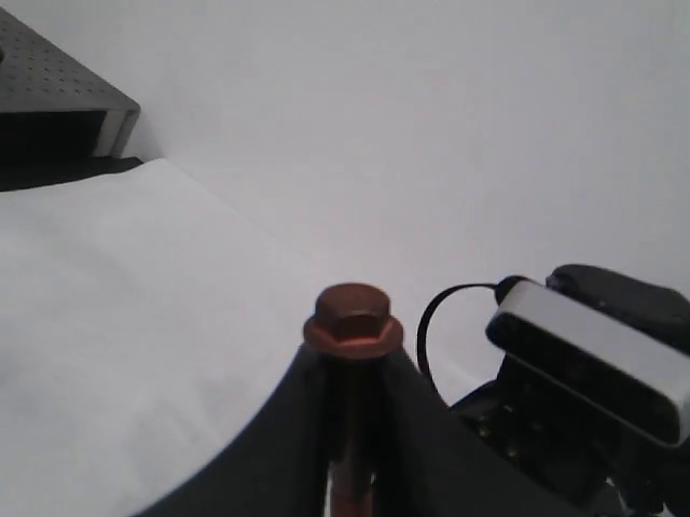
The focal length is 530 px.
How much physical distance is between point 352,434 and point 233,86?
0.656m

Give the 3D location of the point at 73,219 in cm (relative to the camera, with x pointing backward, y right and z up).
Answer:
(-54.6, -27.7, 1.7)

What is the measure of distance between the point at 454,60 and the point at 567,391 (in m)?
0.479

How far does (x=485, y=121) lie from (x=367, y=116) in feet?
0.463

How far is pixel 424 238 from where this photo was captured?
66.8 centimetres

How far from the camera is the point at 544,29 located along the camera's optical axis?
563 millimetres

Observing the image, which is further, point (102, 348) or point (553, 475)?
point (102, 348)

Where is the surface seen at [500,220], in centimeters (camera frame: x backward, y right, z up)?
(-63.0, 18.3, 1.8)

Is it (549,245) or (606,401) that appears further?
(549,245)

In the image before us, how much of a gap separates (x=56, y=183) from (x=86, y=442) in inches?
13.69

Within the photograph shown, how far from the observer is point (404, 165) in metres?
0.652

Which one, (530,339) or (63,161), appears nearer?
(530,339)

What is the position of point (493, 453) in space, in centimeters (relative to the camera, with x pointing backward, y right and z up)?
(-7.5, 2.1, -3.1)

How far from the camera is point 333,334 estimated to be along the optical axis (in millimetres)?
99

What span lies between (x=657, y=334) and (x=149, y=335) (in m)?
0.399

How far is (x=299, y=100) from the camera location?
26.59 inches

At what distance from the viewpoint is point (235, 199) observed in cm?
74.1

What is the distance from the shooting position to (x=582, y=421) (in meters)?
0.207

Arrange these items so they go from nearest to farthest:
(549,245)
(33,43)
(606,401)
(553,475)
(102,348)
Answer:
(606,401)
(553,475)
(102,348)
(549,245)
(33,43)

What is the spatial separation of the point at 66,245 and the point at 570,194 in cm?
52.5

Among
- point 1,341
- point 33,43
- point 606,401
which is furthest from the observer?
point 33,43

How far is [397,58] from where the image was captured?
0.623 metres

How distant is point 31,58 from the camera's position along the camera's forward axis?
67.6cm
